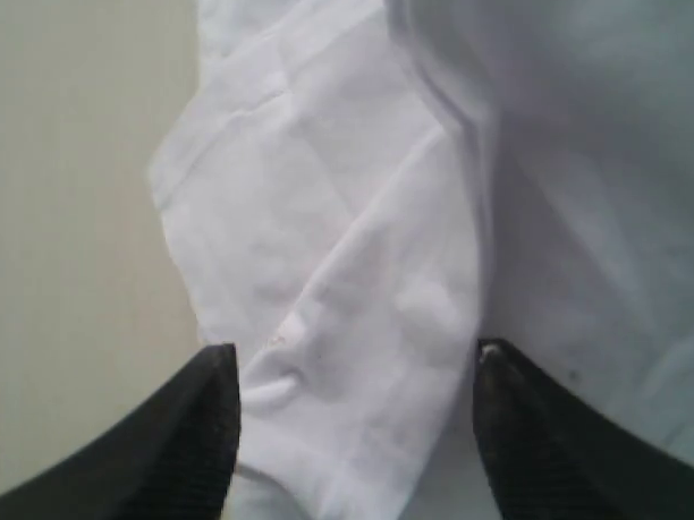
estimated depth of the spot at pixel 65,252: 30 cm
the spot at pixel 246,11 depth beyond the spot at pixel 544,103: 4 cm
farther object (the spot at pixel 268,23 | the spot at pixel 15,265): the spot at pixel 15,265
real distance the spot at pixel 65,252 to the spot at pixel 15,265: 5 cm
